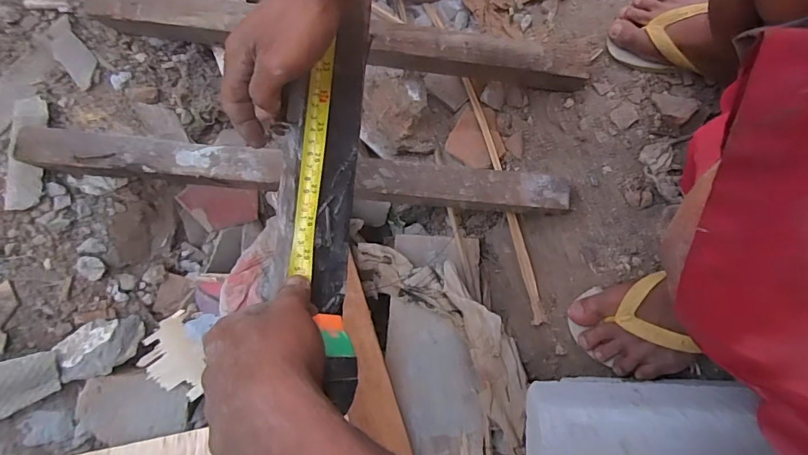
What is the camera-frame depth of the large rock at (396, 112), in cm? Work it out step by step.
Edges: (392, 69), (392, 157)
Physical size across the view: about 12.0 cm
Size in the image = 157 - 69 = 88 px
Focal length: about 450 px
Distance = focal length * physical size / size in the image = 450 * 12.0 / 88 = 61.4 cm
